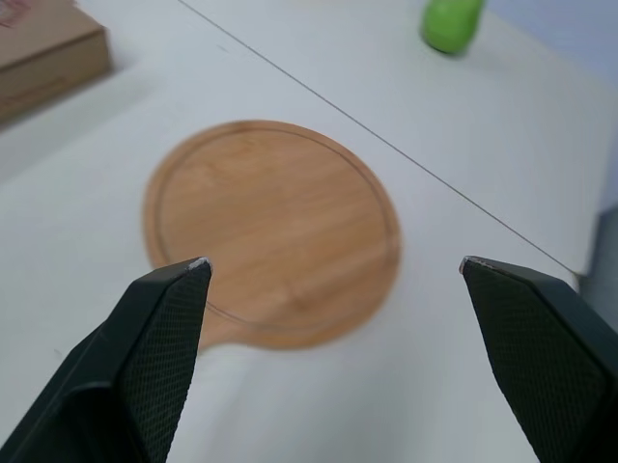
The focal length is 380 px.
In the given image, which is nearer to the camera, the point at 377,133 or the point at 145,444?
the point at 145,444

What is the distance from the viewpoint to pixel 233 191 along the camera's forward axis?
278 millimetres

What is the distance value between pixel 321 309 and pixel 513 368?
177mm

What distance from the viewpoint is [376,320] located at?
10.44 inches

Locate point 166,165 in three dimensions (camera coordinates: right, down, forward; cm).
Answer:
(-10.6, -4.9, 27.8)

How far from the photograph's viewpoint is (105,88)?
301mm

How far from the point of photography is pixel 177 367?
76 millimetres

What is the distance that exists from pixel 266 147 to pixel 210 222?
0.085 metres

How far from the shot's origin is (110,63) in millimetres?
309

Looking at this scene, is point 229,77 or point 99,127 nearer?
point 99,127

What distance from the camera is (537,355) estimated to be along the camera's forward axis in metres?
0.071

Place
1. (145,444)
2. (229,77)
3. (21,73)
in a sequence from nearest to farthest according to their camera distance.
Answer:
(145,444) → (21,73) → (229,77)

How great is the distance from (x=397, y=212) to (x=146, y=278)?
26.4 centimetres

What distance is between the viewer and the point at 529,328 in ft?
0.239

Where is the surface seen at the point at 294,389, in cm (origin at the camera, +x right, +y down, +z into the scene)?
(-1.0, 9.5, 22.8)

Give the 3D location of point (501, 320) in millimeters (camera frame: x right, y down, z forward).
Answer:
(43, 20, 84)

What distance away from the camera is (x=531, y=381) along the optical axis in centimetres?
7.3

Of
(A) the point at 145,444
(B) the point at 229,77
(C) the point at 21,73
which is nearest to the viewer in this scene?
(A) the point at 145,444

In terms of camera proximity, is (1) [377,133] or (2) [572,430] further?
(1) [377,133]

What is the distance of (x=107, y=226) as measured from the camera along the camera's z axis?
24.8cm

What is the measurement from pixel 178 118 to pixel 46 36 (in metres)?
0.101

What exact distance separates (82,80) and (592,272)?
485mm

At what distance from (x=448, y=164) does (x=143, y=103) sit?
0.912 feet
